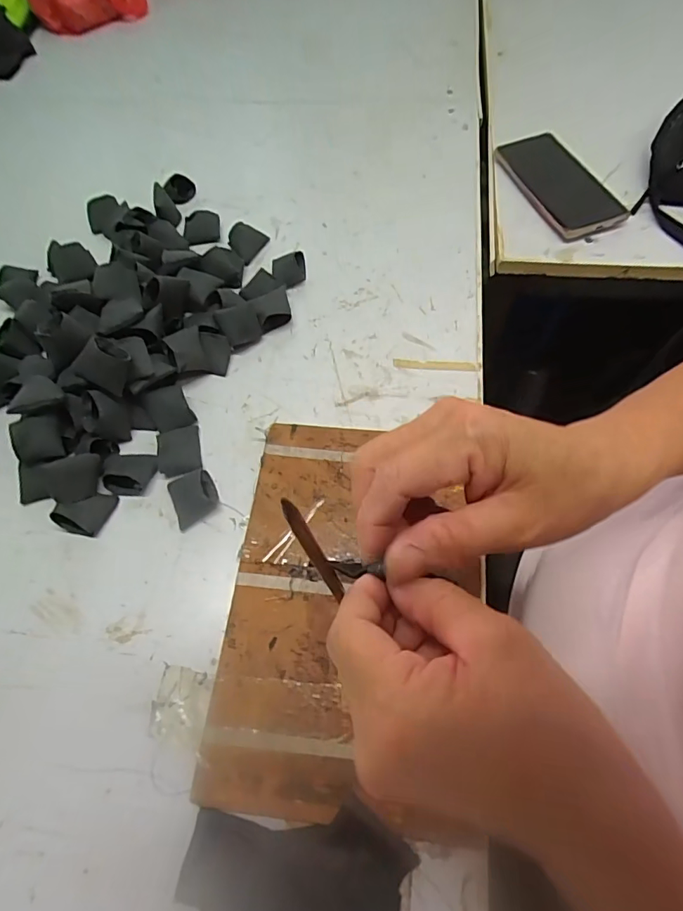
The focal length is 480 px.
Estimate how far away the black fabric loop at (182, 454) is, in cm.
41.1
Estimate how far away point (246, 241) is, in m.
0.516
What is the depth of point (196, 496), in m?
0.382
